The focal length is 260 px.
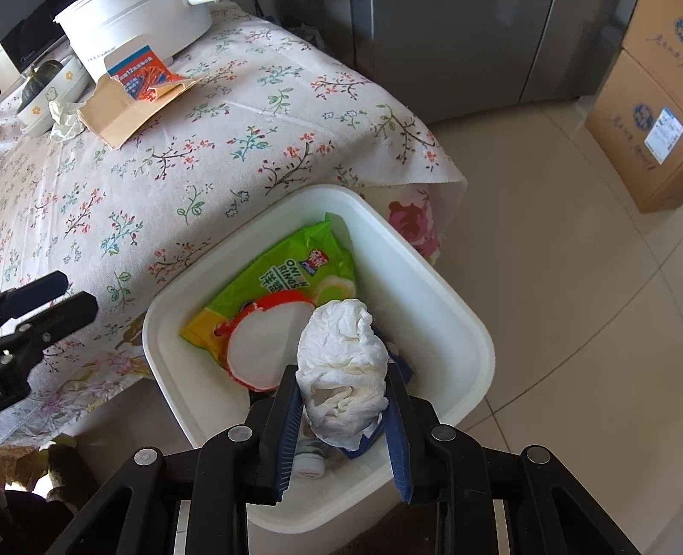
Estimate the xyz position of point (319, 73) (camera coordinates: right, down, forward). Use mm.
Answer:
(-22, -214, 250)

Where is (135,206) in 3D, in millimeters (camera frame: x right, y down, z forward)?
(-180, -68, 212)

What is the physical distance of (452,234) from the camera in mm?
555

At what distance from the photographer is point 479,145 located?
2.061ft

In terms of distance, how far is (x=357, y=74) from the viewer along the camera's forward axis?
0.808 feet

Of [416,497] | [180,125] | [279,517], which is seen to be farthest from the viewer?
[180,125]

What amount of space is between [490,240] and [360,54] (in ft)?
1.405

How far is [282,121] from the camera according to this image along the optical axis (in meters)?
0.228

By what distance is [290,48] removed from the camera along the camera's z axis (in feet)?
0.919

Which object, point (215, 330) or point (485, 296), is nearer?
point (215, 330)

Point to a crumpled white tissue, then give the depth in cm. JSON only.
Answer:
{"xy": [346, 359], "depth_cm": 10.8}

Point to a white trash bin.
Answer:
[448,295]

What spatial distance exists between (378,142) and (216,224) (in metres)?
0.145

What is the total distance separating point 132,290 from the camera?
0.656 feet

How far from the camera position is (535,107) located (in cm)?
69.0

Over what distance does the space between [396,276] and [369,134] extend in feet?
0.415

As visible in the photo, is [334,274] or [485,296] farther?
[485,296]

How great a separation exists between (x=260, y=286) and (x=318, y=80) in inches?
8.40

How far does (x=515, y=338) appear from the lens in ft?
1.569
